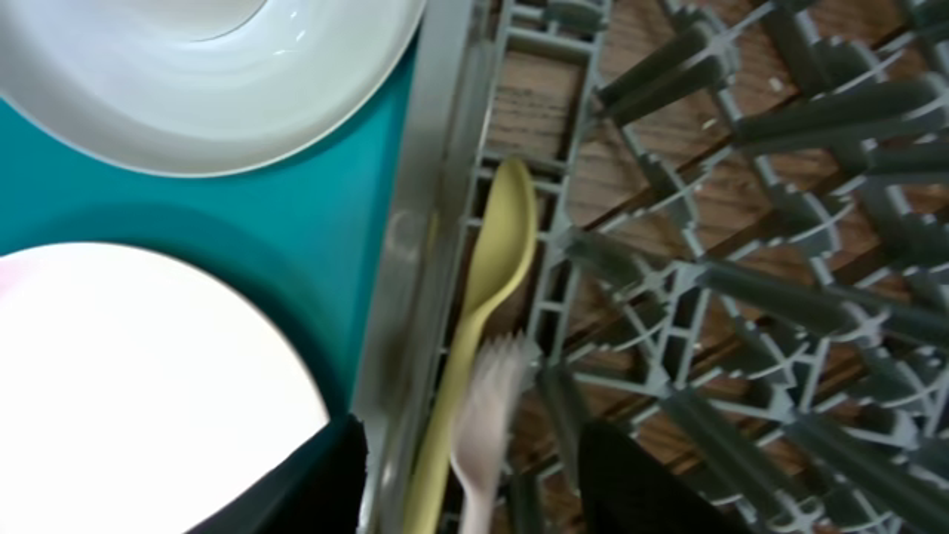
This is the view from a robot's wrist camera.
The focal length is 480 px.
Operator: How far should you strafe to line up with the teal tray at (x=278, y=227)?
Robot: left 3 inches
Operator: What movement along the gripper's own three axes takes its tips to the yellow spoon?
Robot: right 0 inches, up 0 inches and forward 3 inches
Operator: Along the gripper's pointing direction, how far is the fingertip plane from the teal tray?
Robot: 5 inches
